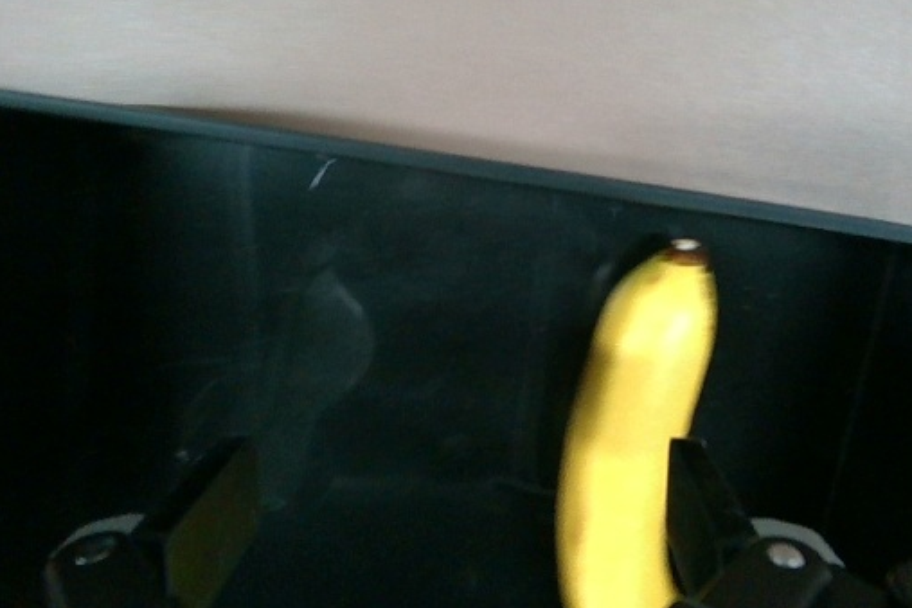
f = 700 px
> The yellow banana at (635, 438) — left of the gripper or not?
No.
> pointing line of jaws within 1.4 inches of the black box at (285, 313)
No.
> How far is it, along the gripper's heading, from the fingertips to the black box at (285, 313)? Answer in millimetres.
Close to 100 millimetres.
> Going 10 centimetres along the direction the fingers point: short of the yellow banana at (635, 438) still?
No.
